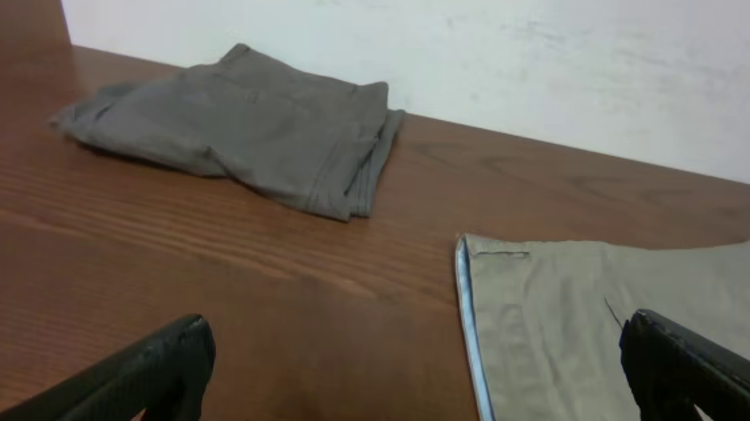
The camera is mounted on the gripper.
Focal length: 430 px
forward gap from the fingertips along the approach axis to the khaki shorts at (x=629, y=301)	20.8 cm
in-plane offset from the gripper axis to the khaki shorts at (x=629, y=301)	17.5 cm right, 17.5 cm down
